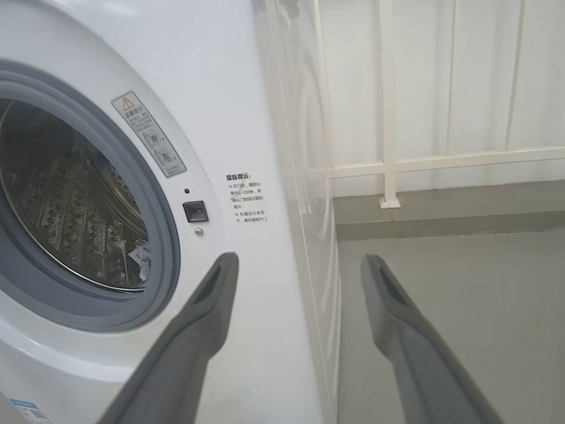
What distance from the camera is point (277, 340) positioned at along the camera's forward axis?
341mm

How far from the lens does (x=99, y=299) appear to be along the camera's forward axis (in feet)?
1.55

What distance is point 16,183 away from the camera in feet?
1.69

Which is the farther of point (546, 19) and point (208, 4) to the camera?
point (546, 19)

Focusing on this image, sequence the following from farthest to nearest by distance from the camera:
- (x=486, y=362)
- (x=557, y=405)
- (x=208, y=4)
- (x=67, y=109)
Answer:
(x=486, y=362) > (x=557, y=405) > (x=67, y=109) > (x=208, y=4)

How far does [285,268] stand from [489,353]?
0.58 m

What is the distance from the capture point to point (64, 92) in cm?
29.8

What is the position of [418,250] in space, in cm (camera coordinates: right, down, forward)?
(45.8, 13.1, 102.1)

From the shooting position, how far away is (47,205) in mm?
634

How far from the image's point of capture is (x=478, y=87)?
1074mm

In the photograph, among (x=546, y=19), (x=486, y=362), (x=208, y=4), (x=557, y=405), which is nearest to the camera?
(x=208, y=4)

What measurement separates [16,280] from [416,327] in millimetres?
557

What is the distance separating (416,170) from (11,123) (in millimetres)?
1148

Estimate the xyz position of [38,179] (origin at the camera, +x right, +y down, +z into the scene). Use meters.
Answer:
(-0.486, -0.065, 0.621)

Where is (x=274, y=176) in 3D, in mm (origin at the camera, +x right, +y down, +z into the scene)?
(-7, -30, 269)

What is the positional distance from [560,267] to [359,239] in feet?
1.96

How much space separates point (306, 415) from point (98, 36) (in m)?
0.46

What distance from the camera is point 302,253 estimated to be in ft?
1.04

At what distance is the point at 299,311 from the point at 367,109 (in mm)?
1034

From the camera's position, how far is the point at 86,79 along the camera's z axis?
0.29m

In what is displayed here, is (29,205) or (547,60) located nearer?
(29,205)

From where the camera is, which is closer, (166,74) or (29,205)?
(166,74)

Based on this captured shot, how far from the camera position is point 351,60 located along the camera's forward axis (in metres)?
1.13
